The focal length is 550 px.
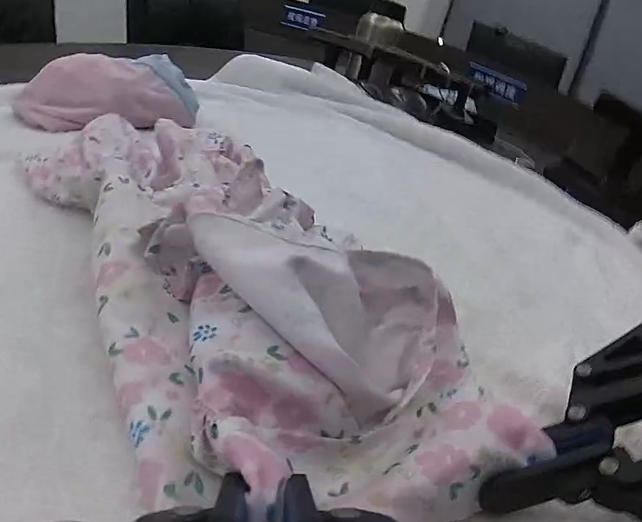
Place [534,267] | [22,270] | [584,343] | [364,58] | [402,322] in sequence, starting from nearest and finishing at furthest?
[402,322] → [22,270] → [584,343] → [534,267] → [364,58]

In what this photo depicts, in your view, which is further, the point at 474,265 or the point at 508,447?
the point at 474,265

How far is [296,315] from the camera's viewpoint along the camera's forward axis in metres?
0.173

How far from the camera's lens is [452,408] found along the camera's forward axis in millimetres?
179

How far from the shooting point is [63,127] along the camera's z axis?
1.435 feet

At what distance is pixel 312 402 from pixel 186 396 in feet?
0.133

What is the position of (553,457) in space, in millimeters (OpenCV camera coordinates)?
(86, 67, 177)

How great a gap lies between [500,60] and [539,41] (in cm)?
181.2

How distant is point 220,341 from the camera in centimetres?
16.8

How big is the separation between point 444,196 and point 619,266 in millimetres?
232

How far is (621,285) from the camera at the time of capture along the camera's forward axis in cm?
51.8

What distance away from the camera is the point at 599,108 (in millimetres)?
972

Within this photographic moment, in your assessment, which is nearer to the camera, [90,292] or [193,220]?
[193,220]

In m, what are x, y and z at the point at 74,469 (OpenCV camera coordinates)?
(-0.079, 0.065, 0.153)

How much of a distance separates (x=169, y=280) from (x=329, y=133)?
19.30 inches

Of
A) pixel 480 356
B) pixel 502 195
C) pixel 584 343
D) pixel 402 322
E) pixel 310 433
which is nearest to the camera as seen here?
pixel 310 433

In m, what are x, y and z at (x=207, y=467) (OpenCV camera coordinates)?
(-0.033, 0.060, 0.150)

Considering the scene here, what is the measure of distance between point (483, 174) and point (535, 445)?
0.601 metres

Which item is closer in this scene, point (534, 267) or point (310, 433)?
point (310, 433)

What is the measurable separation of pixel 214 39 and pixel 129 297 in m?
1.808

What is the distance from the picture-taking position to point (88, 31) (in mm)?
2529

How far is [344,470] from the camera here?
6.37 inches

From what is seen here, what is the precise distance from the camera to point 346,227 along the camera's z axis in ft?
1.317
